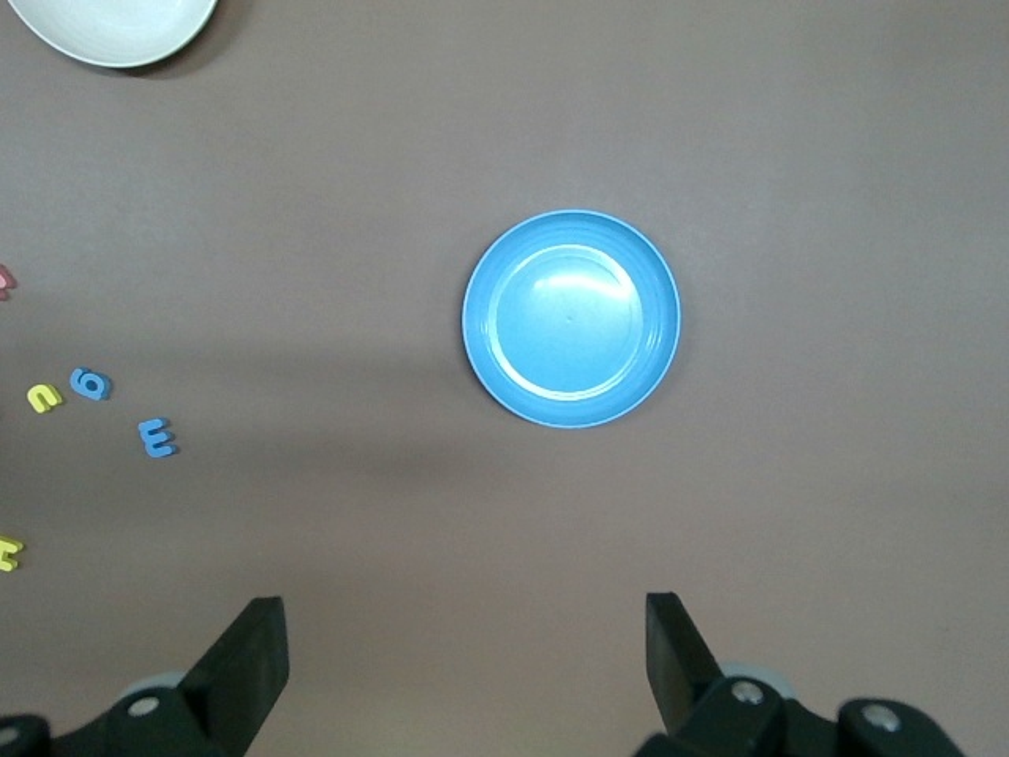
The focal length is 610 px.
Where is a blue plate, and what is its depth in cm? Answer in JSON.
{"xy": [573, 300], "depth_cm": 56.8}
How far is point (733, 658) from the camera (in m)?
0.624
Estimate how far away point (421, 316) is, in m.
0.576
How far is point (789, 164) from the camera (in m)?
0.555
